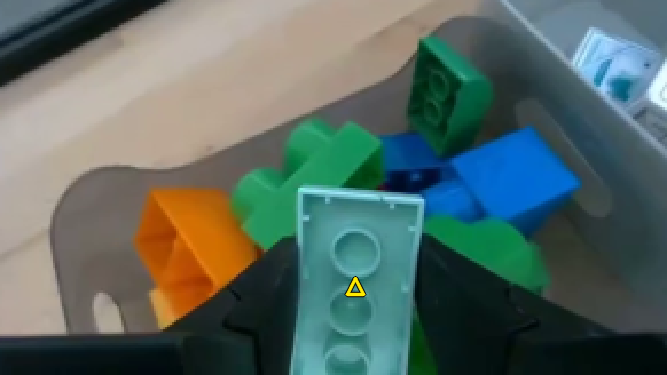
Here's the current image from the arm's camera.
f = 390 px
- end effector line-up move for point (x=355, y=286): 0.0 cm to the right / 0.5 cm down
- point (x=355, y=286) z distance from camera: 10.1 cm
